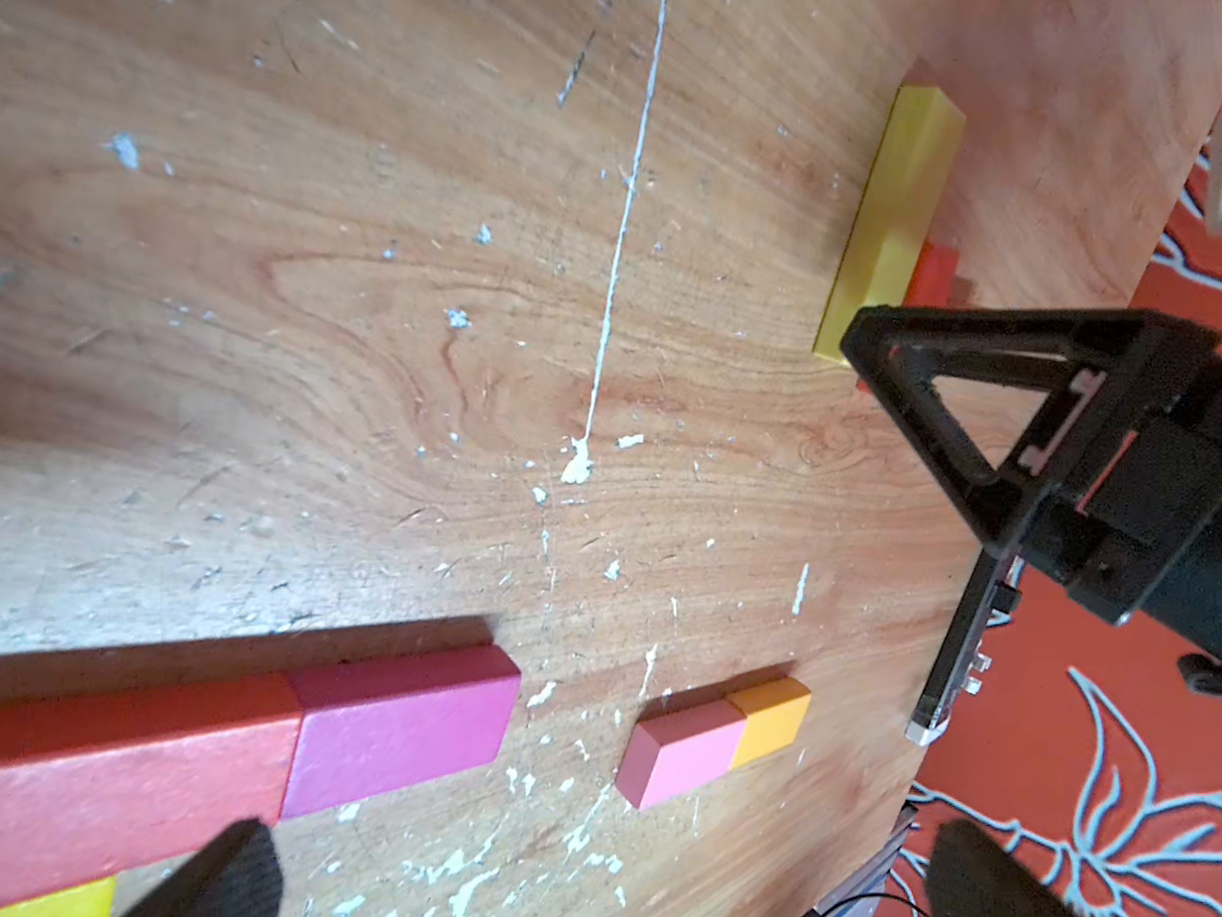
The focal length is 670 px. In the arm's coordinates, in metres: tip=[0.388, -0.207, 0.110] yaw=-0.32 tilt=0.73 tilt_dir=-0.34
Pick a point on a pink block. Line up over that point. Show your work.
Pink block: at (406, 720)
Spot straight below the gripper: (342, 570)
Offset right in the picture ≈ 0.003 m
Offset up in the picture ≈ -0.036 m
Picture right, in the arm's axes = (cos(yaw), sin(yaw)) = (cos(-0.32), sin(-0.32)) = (0.949, -0.315)
Picture up, in the arm's axes = (-sin(yaw), cos(yaw)) = (0.315, 0.949)
Move = offset right × picture right + offset up × picture up = 0.003 × (0.949, -0.315) + (-0.036) × (0.315, 0.949) = (-0.008, -0.035) m
New position = tip + move = (0.388, -0.207) + (-0.008, -0.035) = (0.380, -0.242) m
Length of the move = √((-0.008)² + (-0.035)²) = 0.036 m
Already lined up (within 0.02 m)? 0.036 ≥ 0.02, so no
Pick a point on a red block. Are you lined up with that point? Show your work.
Red block: at (56, 794)
Spot straight below the gripper: (342, 570)
Offset right in the picture ≈ -0.059 m
Offset up in the picture ≈ -0.011 m
Picture right, in the arm's axes = (cos(yaw), sin(yaw)) = (cos(-0.32), sin(-0.32)) = (0.949, -0.315)
Picture up, in the arm's axes = (-sin(yaw), cos(yaw)) = (0.315, 0.949)
Move = offset right × picture right + offset up × picture up = -0.059 × (0.949, -0.315) + (-0.011) × (0.315, 0.949) = (-0.059, 0.008) m
New position = tip + move = (0.388, -0.207) + (-0.059, 0.008) = (0.329, -0.199) m
Length of the move = √((-0.059)² + 0.008²) = 0.060 m
Lined up (within 0.02 m)? 0.060 ≥ 0.02, so no
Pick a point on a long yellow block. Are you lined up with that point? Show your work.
Long yellow block: at (922, 137)
Spot straight below the gripper: (342, 570)
Offset right in the picture ≈ 0.207 m
Offset up in the picture ≈ 0.078 m
Picture right, in the arm's axes = (cos(yaw), sin(yaw)) = (cos(-0.32), sin(-0.32)) = (0.949, -0.315)
Picture up, in the arm's axes = (-sin(yaw), cos(yaw)) = (0.315, 0.949)
Move = offset right × picture right + offset up × picture up = 0.207 × (0.949, -0.315) + 0.078 × (0.315, 0.949) = (0.221, 0.009) m
New position = tip + move = (0.388, -0.207) + (0.221, 0.009) = (0.609, -0.198) m
Length of the move = √(0.221² + 0.009²) = 0.221 m
Lined up (within 0.02 m)? 0.221 ≥ 0.02, so no
